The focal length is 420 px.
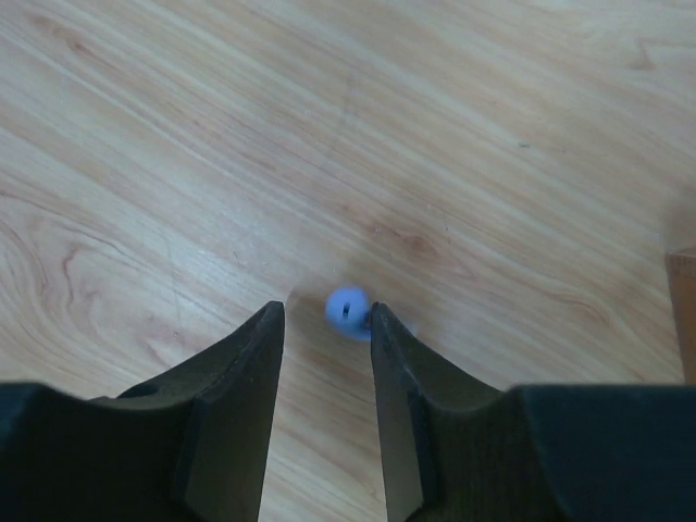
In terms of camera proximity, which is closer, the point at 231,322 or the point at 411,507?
the point at 411,507

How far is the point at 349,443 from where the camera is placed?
16.2cm

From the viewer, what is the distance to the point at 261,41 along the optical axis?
14.9 cm

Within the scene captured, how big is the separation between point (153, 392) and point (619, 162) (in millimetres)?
157

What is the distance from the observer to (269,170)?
15.4cm

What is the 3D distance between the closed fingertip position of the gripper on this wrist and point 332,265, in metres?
0.018

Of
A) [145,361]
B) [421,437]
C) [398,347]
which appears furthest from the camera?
[145,361]

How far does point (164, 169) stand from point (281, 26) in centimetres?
6.6

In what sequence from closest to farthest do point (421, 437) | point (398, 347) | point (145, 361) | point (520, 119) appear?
point (421, 437), point (398, 347), point (520, 119), point (145, 361)

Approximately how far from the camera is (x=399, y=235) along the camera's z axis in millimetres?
153

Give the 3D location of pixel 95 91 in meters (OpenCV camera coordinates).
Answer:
(-0.093, -0.062, 0.156)

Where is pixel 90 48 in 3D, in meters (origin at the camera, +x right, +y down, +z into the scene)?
(-0.094, -0.077, 0.154)

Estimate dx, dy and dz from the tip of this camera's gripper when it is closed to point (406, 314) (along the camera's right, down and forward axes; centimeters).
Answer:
(2.9, 0.1, 0.6)

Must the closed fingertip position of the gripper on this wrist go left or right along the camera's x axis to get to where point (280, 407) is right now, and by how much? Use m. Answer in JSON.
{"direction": "left", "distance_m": 0.019}

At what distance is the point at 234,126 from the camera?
153mm

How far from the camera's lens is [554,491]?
0.030 meters

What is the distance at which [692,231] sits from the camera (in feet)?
0.474

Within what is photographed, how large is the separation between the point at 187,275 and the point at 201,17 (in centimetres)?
9.4

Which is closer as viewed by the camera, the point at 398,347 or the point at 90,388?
the point at 398,347

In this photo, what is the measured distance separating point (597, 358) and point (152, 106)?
187 mm

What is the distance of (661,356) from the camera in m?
0.150

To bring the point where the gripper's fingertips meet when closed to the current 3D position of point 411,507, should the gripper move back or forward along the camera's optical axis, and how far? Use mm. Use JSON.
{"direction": "back", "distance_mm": 74}

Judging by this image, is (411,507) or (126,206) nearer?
(411,507)

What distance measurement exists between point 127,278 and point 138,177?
3.9 centimetres

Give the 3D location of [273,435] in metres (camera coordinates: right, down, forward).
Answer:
(-0.028, 0.069, 0.165)

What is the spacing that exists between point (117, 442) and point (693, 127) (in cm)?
18.3

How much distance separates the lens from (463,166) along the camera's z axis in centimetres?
14.8
